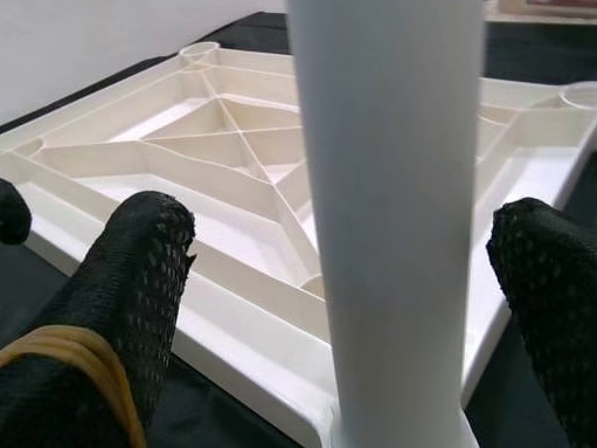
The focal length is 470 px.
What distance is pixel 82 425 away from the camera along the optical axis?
5.8 centimetres

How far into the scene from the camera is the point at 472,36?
8.0 cm

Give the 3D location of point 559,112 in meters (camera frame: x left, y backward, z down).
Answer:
(-0.200, -0.362, -0.085)

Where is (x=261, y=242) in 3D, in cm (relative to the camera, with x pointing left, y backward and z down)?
(2.3, -30.8, 1.1)

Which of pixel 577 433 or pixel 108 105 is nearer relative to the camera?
pixel 577 433

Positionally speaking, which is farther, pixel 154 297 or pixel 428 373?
pixel 428 373

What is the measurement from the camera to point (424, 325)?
99mm

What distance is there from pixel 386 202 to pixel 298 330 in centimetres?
15.8

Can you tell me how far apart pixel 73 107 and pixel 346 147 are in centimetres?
49.7

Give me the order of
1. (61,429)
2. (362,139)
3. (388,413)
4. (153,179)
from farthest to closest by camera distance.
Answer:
1. (153,179)
2. (388,413)
3. (362,139)
4. (61,429)

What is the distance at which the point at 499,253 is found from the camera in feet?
0.298

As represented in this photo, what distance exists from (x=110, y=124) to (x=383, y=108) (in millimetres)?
499

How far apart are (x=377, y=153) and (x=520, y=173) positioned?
0.296m

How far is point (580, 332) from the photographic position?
0.072 metres

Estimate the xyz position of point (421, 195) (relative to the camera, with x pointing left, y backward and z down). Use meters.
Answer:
(-0.023, -0.088, -0.005)

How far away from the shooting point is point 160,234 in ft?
0.275

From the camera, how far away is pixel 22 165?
1.336 ft

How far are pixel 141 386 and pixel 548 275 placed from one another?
0.066 meters

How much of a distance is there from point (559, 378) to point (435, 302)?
0.086ft

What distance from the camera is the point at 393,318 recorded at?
97 millimetres

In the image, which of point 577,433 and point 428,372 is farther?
point 428,372

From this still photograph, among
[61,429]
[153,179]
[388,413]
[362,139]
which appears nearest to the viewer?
[61,429]

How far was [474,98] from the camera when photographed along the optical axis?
3.40 inches
